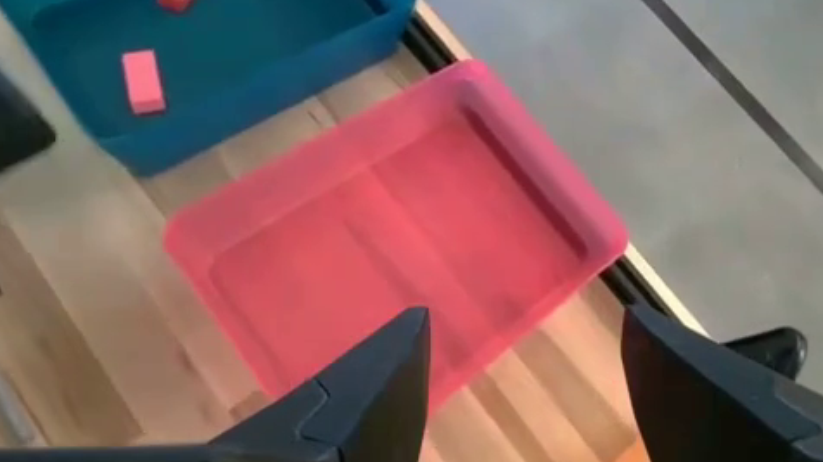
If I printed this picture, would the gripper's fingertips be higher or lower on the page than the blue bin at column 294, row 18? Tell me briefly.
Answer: In the picture, the gripper's fingertips appear lower than the blue bin at column 294, row 18.
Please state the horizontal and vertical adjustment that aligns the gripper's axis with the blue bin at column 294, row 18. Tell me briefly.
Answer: Slide 16.9 centimetres left and 6.0 centimetres up.
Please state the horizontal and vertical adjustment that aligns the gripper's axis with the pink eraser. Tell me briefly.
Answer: Slide 26.5 centimetres left and 2.4 centimetres up.
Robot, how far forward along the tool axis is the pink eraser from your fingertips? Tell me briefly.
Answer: Something like 33.6 centimetres.
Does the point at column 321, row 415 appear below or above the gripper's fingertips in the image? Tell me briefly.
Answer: The point at column 321, row 415 appears below the gripper's fingertips in the image.
